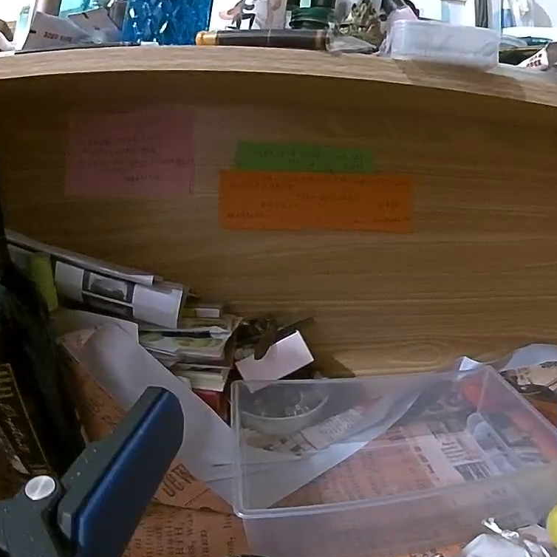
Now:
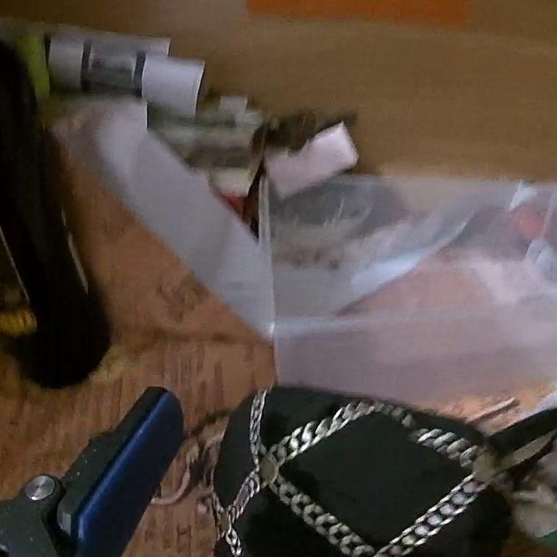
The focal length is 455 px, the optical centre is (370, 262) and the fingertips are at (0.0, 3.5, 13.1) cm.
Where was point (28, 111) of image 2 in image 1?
[46, 333]
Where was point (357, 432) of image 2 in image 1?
out of view
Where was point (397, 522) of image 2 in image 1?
out of view
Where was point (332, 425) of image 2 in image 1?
out of view
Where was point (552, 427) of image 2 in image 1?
out of view
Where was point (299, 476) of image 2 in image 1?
out of view
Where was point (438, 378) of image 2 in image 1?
[383, 539]
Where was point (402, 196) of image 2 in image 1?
[355, 386]
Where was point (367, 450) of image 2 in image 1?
out of view
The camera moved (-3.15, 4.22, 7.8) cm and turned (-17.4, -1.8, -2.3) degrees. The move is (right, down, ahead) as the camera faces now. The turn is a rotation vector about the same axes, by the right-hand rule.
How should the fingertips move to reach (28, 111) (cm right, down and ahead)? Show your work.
Match in image 1: (46, 333)
Lens distortion: too large to triangulate
Depth by eye ≈ 18.4 cm
Right of the camera ≈ -18.5 cm
Down from the camera ≈ -8.1 cm
Offset = (right, down, depth) - fingertips = (-18.5, -8.1, 18.4) - (0.0, 3.5, 13.1) = (-18.5, -11.6, 5.3) cm
Between the fingers? no
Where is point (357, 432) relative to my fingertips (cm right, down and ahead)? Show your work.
Match in image 1: out of view, so can't triangulate
Depth by eye ≈ 13.3 cm
Right of the camera ≈ -0.4 cm
Down from the camera ≈ 5.2 cm
Offset = (right, down, depth) - fingertips = (-0.4, 5.2, 13.3) - (0.0, 3.5, 13.1) = (-0.4, 1.7, 0.2) cm
Between the fingers? maybe
